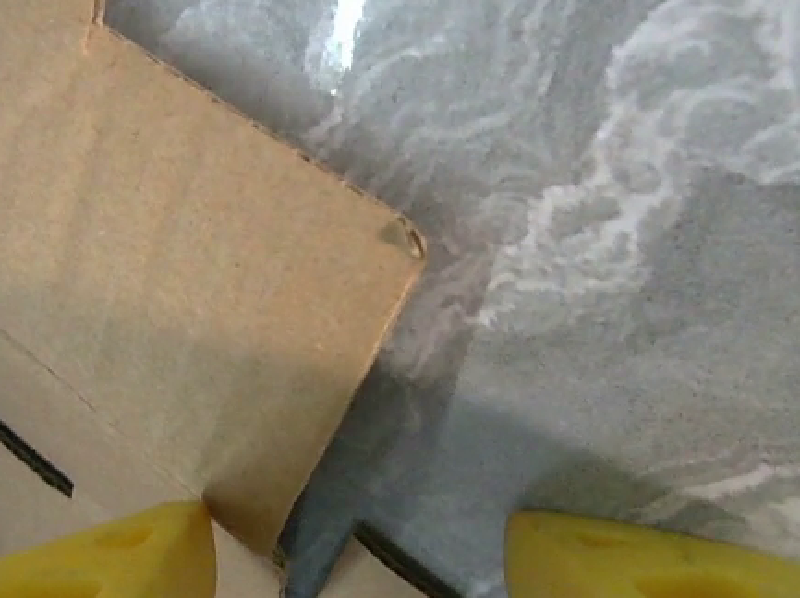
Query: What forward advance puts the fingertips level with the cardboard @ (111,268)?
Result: Approximately 1.8 cm.
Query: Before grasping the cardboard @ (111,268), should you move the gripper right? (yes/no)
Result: no
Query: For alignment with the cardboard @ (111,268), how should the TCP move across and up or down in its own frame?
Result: 3.5 cm to the left / 2.9 cm up.
